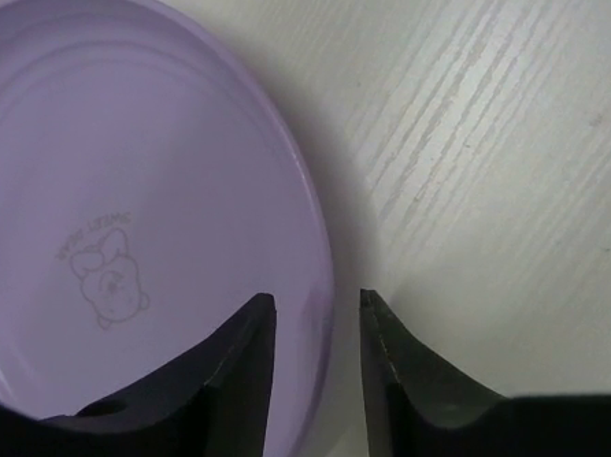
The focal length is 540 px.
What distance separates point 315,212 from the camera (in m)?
0.172

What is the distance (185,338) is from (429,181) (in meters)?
0.104

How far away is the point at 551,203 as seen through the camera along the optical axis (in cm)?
15.5

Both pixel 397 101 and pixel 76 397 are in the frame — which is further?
pixel 76 397

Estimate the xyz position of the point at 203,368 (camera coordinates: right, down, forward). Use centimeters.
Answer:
(-1.7, 2.4, 9.3)

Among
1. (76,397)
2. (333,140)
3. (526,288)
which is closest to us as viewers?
(526,288)

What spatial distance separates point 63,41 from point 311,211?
0.368 feet

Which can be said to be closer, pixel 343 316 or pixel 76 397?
pixel 343 316

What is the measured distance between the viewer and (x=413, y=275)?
0.568 feet

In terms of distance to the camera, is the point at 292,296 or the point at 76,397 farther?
the point at 76,397

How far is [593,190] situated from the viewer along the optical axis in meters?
0.150

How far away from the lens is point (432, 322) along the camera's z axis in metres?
0.172

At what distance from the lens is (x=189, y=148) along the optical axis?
18.9cm

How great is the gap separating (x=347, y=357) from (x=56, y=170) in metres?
0.132

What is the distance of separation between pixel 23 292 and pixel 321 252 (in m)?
0.135

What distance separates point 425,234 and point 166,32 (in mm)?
109

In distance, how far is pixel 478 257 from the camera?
164 millimetres

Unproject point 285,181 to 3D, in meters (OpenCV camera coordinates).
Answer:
(-0.006, -0.015, 0.175)

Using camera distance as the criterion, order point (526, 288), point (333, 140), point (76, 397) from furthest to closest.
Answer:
point (76, 397) → point (333, 140) → point (526, 288)

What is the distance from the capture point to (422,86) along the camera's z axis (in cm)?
16.7

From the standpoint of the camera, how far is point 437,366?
0.090 m

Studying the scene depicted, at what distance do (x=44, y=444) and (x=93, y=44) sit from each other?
185 millimetres

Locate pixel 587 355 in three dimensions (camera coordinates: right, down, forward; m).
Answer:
(0.083, 0.037, 0.154)
